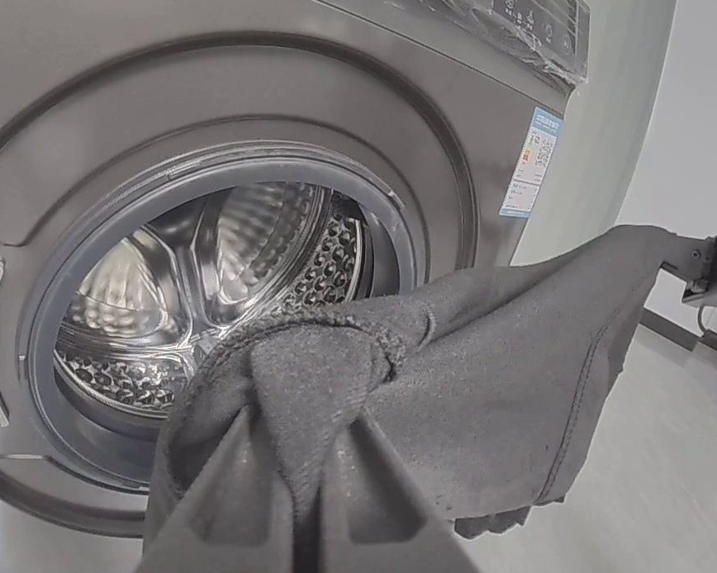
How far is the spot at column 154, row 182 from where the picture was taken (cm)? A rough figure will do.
The camera is 21 centimetres from the spot at column 154, row 182.

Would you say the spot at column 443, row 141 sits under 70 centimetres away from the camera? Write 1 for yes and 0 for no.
1

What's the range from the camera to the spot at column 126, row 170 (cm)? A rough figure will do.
The depth is 21 centimetres.

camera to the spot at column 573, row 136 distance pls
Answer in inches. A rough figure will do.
The spot at column 573, row 136 sits about 61 inches away.

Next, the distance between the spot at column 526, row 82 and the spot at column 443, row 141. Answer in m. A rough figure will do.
I'd say 0.11 metres.

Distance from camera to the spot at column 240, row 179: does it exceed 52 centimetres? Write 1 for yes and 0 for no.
0

